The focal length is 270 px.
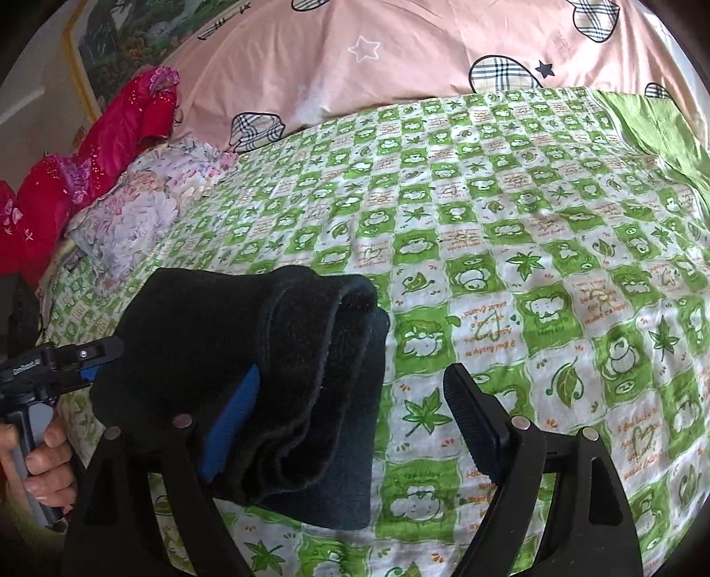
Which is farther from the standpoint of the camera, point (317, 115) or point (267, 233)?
point (317, 115)

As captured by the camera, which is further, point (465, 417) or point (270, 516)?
point (270, 516)

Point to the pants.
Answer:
(199, 333)

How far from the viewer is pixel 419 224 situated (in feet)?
0.824

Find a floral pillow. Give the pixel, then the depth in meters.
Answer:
(129, 213), 0.442 meters

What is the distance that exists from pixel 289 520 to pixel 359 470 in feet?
0.187

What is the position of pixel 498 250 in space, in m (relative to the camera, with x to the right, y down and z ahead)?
(0.115, -0.034, 0.192)

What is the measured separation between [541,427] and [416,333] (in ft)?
0.324

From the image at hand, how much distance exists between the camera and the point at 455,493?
10.2 cm

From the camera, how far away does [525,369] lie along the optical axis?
0.424ft

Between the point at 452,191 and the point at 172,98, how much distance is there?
0.747 meters

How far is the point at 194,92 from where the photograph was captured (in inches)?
18.02

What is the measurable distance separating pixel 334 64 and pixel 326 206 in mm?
336

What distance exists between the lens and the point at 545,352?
0.420ft

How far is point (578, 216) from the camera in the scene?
0.599ft

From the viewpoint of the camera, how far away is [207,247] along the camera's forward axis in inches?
14.71

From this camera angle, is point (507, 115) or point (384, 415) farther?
point (507, 115)

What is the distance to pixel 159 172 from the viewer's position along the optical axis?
50.2 centimetres

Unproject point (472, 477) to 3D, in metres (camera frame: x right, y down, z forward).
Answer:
(0.060, 0.092, 0.104)
